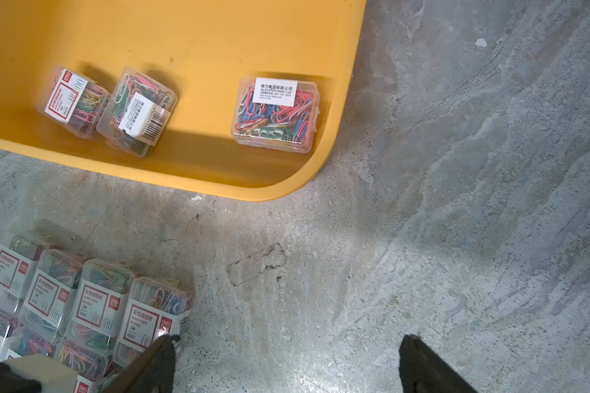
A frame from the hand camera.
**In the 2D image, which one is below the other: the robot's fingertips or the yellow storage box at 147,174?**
In the 2D image, the robot's fingertips are below the yellow storage box at 147,174.

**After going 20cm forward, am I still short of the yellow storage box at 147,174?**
No

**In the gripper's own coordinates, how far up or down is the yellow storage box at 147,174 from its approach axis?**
The TCP, moving up or down in the gripper's frame to center on the yellow storage box at 147,174, needs to go 2.4cm up.

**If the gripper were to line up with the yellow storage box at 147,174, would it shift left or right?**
To reach the yellow storage box at 147,174, the hand has to go left.

